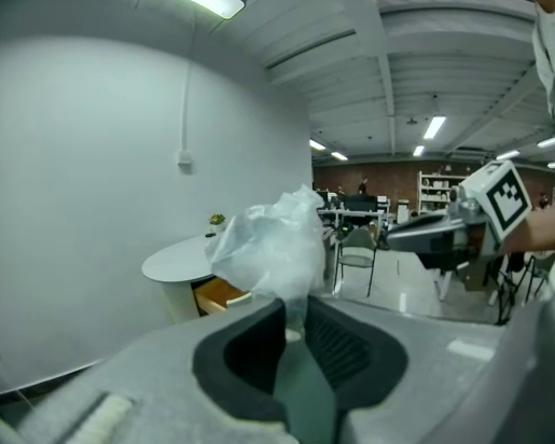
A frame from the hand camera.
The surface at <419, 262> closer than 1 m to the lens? no
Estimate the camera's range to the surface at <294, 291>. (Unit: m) 0.095 m
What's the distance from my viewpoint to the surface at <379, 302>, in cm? 163.3 cm
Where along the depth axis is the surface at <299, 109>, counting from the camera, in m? 2.069 m
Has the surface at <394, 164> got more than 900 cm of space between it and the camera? no
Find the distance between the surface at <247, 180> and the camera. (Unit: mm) 1514 mm
